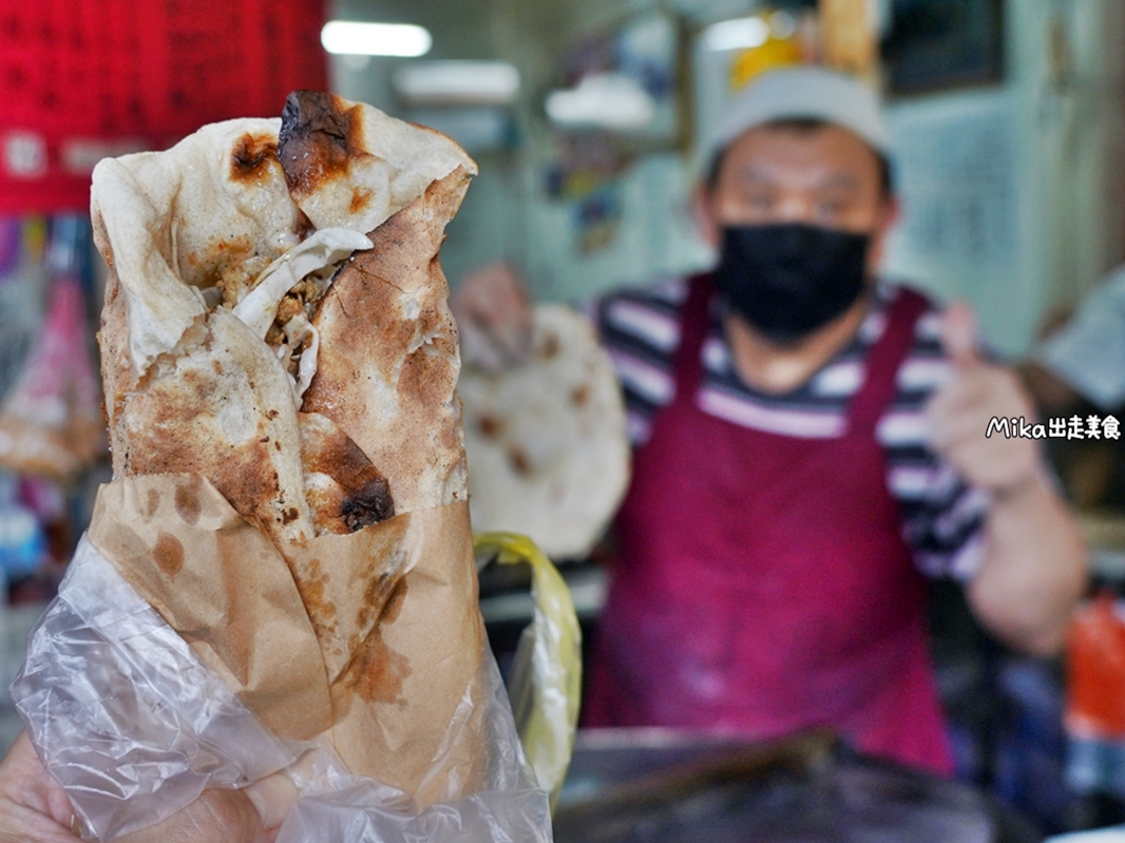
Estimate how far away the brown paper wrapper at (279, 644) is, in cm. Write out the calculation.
Endpoints: (87, 535), (471, 535)
Actual size ~ 32.6 cm
Size in the image = 471 - 87 = 384 px
Focal length ~ 960 px
Depth = focal length * actual size / size in the image = 960 * 32.6 / 384 = 81.5 cm
